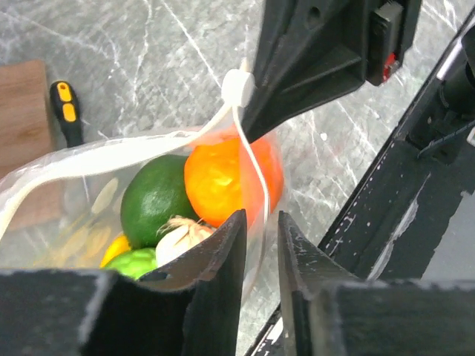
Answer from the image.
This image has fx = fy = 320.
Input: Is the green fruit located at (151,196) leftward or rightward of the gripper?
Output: left
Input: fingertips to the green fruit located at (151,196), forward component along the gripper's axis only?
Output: about 63 millimetres
